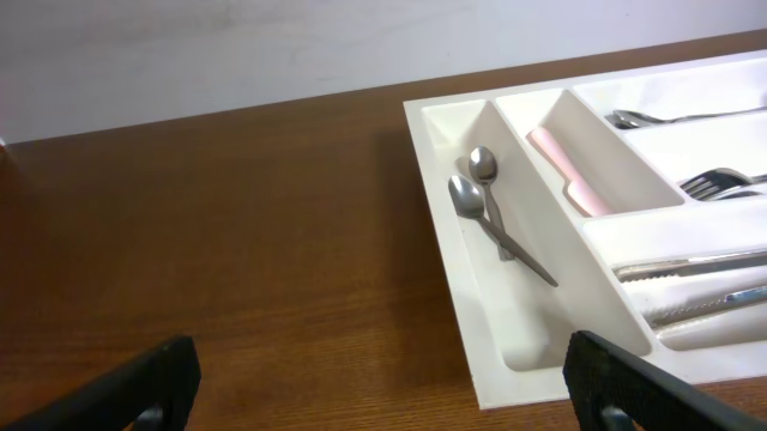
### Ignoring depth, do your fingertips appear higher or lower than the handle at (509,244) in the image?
lower

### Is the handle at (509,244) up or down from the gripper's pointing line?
down

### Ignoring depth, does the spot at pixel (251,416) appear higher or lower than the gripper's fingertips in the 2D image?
lower

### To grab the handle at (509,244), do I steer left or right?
right

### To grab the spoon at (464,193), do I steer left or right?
right

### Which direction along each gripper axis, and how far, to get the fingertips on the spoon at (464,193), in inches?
right 2.7 inches, then down 2.4 inches, then forward 9.6 inches

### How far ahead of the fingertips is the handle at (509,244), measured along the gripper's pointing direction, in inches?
roughly 7.8 inches

